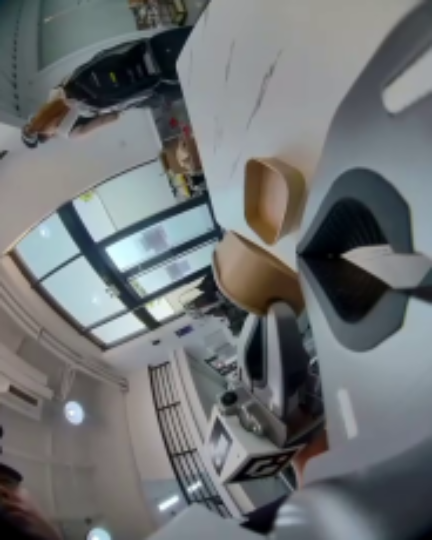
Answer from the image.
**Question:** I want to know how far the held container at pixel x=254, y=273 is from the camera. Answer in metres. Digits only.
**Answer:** 0.13

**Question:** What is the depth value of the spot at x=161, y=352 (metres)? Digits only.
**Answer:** 4.24

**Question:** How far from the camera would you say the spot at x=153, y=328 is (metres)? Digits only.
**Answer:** 4.01

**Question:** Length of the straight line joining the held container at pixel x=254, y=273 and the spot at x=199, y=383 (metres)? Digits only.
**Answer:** 5.61

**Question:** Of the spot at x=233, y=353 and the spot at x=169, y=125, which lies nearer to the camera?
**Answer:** spot at x=169, y=125

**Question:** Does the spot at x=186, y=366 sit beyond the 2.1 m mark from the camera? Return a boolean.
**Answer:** True

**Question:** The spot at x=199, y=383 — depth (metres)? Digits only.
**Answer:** 4.34

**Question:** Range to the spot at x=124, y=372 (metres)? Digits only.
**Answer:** 4.19

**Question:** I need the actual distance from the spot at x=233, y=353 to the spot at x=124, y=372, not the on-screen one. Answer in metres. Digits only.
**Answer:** 3.69

